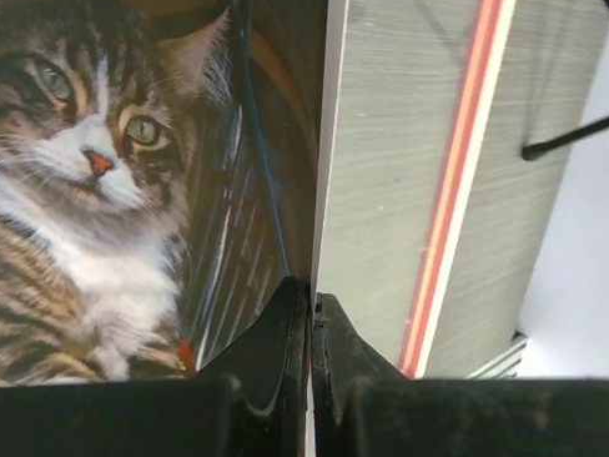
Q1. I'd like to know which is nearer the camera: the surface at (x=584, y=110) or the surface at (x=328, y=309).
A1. The surface at (x=328, y=309)

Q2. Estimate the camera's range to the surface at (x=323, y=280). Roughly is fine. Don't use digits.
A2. Forty-four centimetres

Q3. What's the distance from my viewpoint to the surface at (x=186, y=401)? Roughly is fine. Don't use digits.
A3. Four centimetres

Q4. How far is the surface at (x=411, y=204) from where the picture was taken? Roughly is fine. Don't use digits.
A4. Forty-nine centimetres

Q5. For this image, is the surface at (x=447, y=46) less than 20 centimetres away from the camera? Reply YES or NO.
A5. NO

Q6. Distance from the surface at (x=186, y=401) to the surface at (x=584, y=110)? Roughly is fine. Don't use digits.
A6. Seventy-five centimetres

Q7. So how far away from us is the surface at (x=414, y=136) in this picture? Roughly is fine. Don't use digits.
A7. Forty-five centimetres

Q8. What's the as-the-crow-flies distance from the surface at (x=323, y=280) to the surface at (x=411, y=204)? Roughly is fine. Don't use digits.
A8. Eleven centimetres

